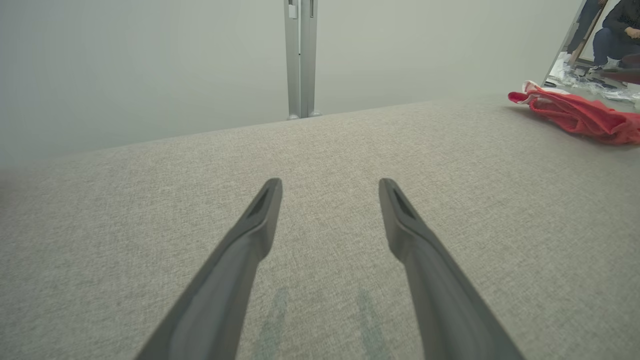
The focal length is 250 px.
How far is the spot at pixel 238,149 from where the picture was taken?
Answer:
I'd estimate 26.8 centimeters.
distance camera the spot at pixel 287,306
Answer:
Roughly 13.5 centimeters.
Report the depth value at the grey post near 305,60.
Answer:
The depth is 60.0 centimeters.
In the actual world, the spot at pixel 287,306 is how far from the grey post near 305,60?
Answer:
Straight line: 58.3 centimeters.
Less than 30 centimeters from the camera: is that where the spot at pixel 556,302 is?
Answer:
Yes.
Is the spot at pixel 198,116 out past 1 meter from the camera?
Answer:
No.
